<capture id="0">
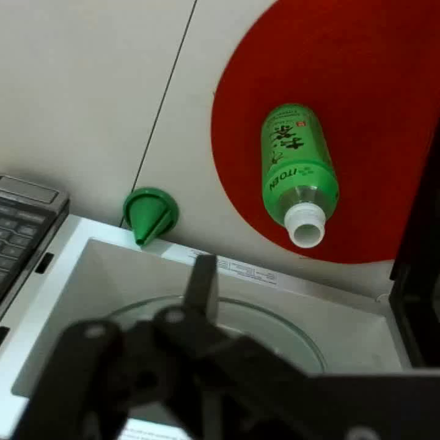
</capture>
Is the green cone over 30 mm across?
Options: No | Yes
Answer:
Yes
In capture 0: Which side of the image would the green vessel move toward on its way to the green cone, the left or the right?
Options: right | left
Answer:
left
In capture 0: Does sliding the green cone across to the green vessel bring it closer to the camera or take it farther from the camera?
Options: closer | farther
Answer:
closer
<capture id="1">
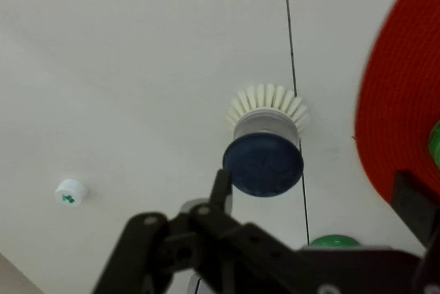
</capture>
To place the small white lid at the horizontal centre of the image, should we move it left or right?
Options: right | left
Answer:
right
